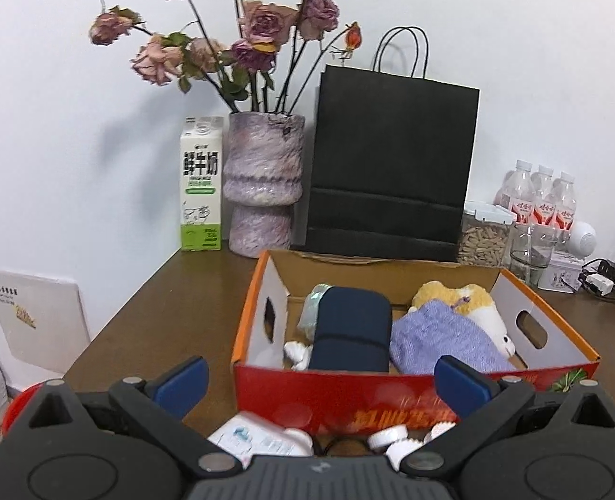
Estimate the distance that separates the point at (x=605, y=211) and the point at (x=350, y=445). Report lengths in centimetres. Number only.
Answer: 82.5
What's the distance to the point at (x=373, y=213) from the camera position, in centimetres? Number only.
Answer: 56.1
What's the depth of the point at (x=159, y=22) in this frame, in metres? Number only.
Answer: 0.563
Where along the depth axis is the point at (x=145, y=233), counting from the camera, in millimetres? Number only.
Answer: 711
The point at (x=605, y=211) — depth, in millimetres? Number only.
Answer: 629
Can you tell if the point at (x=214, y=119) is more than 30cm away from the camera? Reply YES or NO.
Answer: YES.
